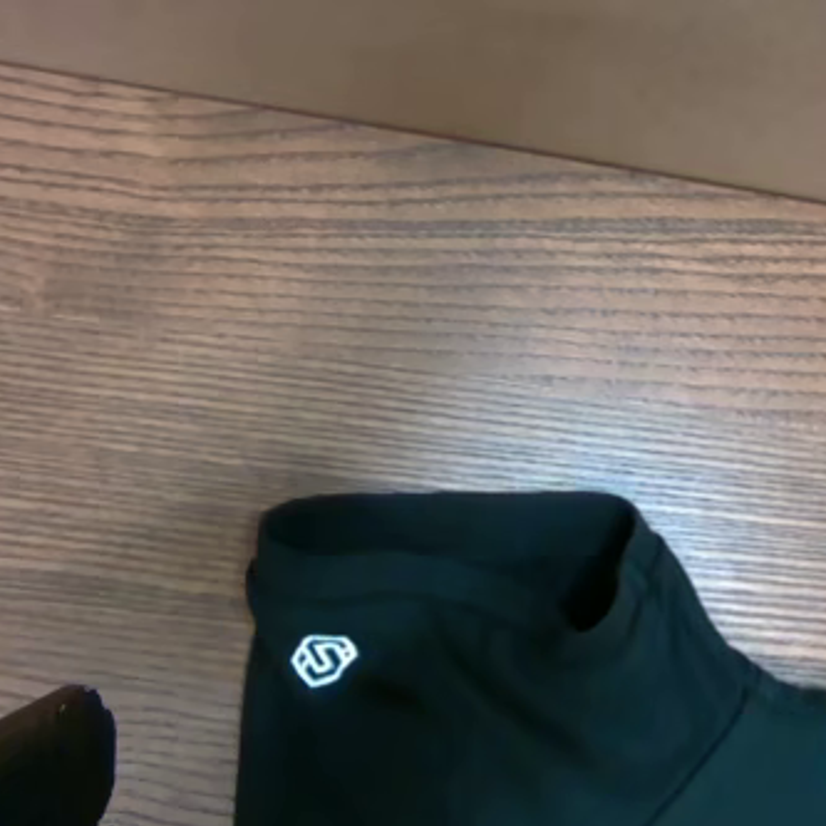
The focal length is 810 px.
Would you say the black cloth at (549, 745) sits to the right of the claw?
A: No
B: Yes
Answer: B
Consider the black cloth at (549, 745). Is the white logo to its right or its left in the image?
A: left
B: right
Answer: A
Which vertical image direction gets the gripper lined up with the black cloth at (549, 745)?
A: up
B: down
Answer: B
